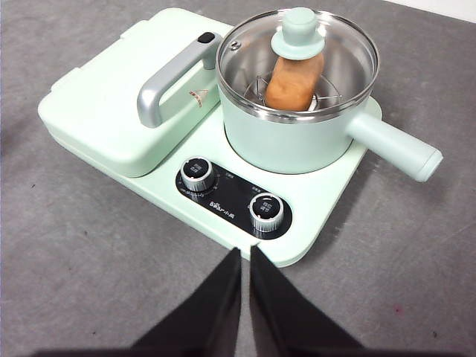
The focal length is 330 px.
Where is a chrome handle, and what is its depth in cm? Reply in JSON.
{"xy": [167, 82], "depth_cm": 34.6}
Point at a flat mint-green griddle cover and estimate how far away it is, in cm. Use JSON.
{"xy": [111, 104], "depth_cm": 38.3}
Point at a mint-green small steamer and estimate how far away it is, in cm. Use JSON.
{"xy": [286, 141], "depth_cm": 31.4}
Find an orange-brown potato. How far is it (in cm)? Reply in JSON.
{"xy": [294, 82], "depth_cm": 32.7}
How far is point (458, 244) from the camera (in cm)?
36.4
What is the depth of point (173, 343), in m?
0.067
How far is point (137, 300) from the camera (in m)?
0.347
